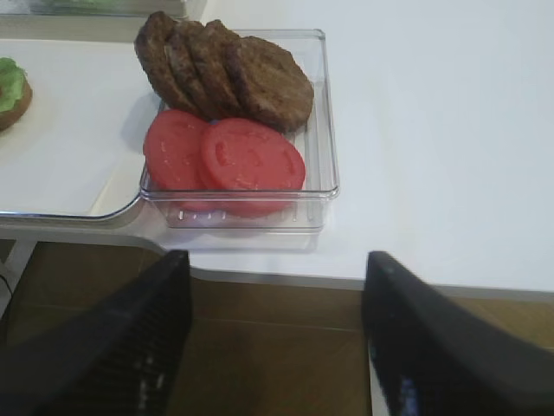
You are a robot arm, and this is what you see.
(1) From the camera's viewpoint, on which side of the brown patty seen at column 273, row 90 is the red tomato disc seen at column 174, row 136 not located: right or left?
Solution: right
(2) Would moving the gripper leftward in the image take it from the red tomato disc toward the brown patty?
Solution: no
